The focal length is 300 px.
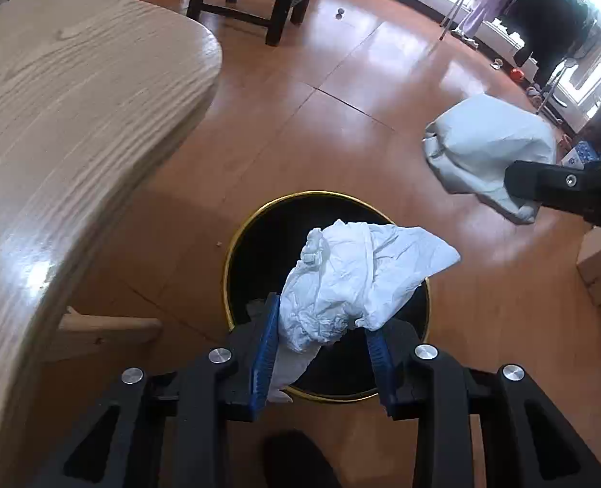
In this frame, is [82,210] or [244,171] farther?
[244,171]

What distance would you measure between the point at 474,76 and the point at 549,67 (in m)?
0.721

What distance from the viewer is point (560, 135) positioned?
1807 mm

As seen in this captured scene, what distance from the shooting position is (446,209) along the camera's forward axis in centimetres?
79.4

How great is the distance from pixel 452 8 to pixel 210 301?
3.161m

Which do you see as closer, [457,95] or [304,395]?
[304,395]

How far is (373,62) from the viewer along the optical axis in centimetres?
110.6

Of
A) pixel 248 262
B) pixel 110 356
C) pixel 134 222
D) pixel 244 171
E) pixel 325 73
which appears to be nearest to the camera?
pixel 248 262

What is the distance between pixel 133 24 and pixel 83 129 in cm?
11.1

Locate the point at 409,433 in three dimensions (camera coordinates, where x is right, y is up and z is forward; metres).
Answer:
(0.215, -0.395, 0.488)

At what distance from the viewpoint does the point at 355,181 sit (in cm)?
73.0

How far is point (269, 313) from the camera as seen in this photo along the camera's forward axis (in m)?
0.103

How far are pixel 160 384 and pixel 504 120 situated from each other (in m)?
0.181

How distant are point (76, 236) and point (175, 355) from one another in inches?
17.38

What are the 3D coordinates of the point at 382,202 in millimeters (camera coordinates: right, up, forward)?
(208, 105, 725)

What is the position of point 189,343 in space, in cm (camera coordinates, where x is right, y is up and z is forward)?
(-19.3, -17.3, 46.7)

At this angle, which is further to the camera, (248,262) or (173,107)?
(248,262)

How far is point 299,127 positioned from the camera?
76.4 centimetres

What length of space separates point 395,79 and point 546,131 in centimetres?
121.6

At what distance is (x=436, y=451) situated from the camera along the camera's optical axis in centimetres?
4.3

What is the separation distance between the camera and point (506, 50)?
6.238 ft

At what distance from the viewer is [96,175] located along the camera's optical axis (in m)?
0.089

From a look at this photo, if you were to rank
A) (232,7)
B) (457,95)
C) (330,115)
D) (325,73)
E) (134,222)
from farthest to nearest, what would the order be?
1. (457,95)
2. (232,7)
3. (325,73)
4. (330,115)
5. (134,222)
